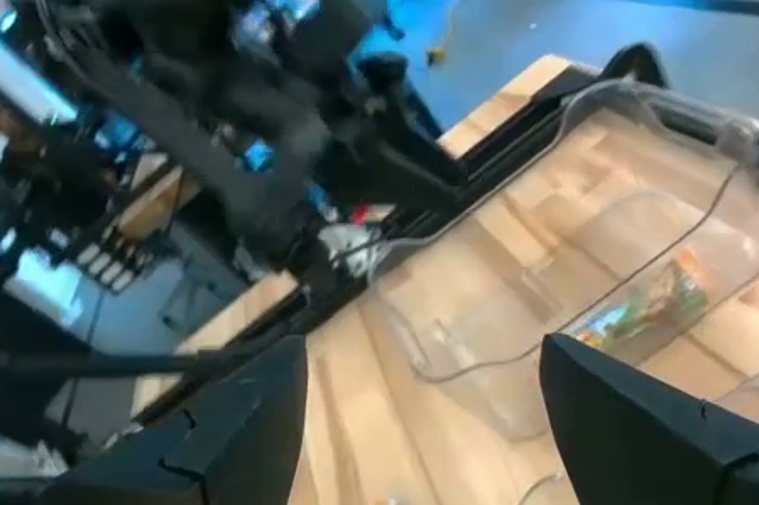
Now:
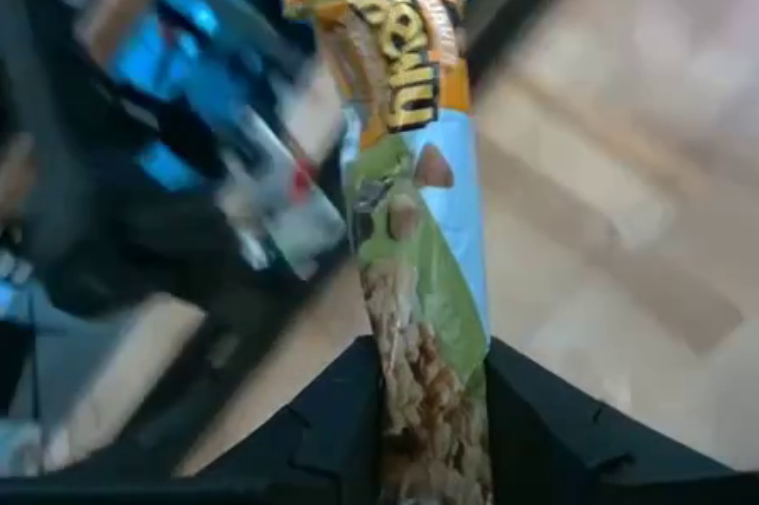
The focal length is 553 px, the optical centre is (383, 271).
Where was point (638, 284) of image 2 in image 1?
[527, 297]
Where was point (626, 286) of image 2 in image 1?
[522, 297]
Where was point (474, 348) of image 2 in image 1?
moved
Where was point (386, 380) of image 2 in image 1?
on the gripper
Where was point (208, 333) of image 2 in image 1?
[292, 307]
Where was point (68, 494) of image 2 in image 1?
on the gripper
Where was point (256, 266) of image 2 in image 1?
[336, 266]
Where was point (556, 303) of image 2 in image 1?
[489, 303]
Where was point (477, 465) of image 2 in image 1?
moved
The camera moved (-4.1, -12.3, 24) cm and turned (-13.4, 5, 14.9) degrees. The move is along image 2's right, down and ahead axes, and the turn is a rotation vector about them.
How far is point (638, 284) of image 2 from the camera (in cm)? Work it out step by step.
Same point in image 1: (527, 297)
Lens distortion: small
Without the rotation = (527, 297) rotated by (13.4, -5, -14.9) degrees = (465, 136)
Disparity in x = 465 - 638 = -173 px
Pixels from centre = 465 - 383 = 82 px
Depth = (focal length * move right - pixels from centre * move ahead) / disparity = (553 * (-4.1) - 82 * 24) / (-173) = (-2267.3 - 1968) / (-173) = -4235.3 / (-173) = 24.5 cm
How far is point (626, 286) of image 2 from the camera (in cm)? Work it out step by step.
Same point in image 1: (522, 297)
Lens distortion: small
Without the rotation = (522, 297) rotated by (13.4, -5, -14.9) degrees = (460, 138)
Disparity in x = 460 - 626 = -166 px
Pixels from centre = 460 - 383 = 77 px
Depth = (focal length * move right - pixels from centre * move ahead) / disparity = (553 * (-4.1) - 77 * 24) / (-166) = (-2267.3 - 1848) / (-166) = -4115.3 / (-166) = 24.8 cm
